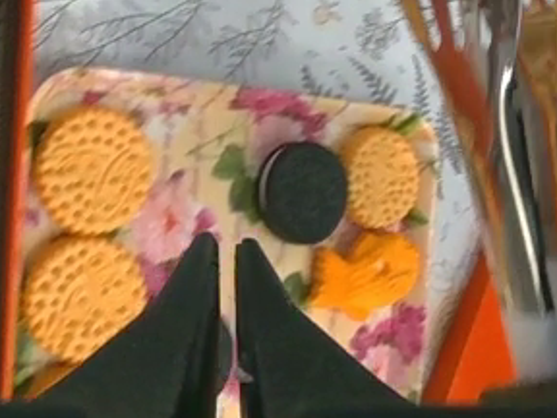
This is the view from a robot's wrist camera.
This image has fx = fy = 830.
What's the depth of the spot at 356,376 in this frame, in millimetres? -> Somewhere near 87 mm.
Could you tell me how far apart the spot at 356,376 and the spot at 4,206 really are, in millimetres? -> I get 191 mm.
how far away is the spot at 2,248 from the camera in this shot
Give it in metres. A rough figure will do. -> The camera is 0.25 m from the spot at 2,248.
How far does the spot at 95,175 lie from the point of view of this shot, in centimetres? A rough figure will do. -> I'd say 31 cm.
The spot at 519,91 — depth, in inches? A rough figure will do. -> Its depth is about 9 in.
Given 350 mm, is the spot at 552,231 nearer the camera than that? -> Yes.
